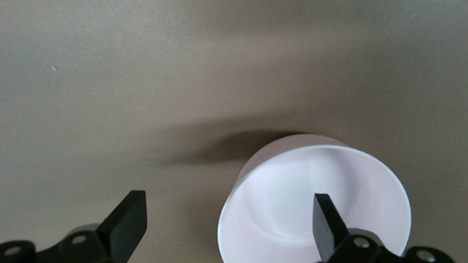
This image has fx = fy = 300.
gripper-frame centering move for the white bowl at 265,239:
right: 23 millimeters / down: 48 millimeters
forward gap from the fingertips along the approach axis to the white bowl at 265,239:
53 millimeters
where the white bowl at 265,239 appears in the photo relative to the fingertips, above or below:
below
